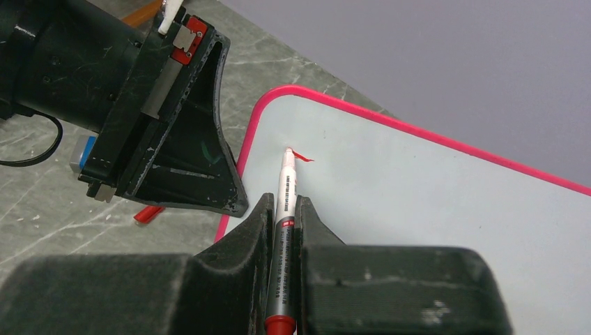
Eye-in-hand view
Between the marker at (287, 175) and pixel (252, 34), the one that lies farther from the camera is pixel (252, 34).
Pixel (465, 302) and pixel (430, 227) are 237mm apart.
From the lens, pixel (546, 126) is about 531mm away.
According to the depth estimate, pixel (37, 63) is 122mm from the camera.
